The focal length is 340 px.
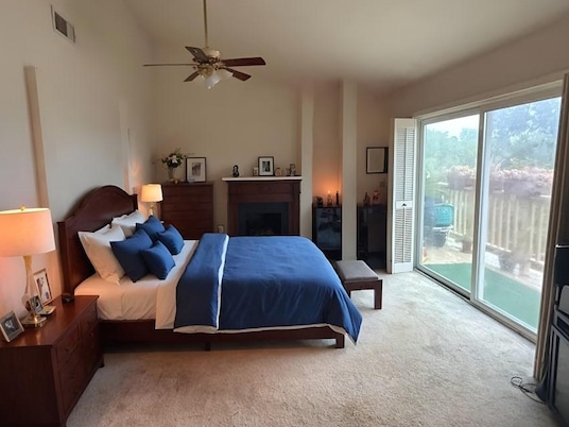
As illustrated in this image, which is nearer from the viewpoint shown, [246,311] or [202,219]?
[246,311]

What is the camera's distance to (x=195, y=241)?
432cm

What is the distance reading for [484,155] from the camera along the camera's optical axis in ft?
11.8

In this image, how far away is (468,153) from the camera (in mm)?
3936

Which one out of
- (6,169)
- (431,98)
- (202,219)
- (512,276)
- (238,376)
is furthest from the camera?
(202,219)

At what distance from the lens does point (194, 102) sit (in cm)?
541

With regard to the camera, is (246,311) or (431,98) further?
(431,98)

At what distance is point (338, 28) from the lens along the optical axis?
360cm

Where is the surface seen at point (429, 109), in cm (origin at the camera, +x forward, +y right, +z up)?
(438, 184, 132)

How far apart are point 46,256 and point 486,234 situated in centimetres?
411

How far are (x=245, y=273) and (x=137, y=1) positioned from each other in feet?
11.4

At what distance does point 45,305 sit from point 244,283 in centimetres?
143

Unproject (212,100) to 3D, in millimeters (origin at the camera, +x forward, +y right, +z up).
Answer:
(5437, -1166, 1830)

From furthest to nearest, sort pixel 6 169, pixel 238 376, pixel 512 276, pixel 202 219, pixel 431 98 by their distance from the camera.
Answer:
pixel 202 219, pixel 431 98, pixel 512 276, pixel 238 376, pixel 6 169

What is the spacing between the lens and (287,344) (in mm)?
2990

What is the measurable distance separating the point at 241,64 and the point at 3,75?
1.73 m

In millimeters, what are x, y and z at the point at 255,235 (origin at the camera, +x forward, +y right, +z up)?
(5583, -489, -358)

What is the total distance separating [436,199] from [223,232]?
3.26 m

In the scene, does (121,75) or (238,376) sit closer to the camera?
(238,376)

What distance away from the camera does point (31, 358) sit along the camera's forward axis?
1.82m

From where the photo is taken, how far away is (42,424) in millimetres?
1896

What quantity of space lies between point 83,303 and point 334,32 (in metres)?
3.54

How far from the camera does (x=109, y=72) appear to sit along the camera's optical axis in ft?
12.0
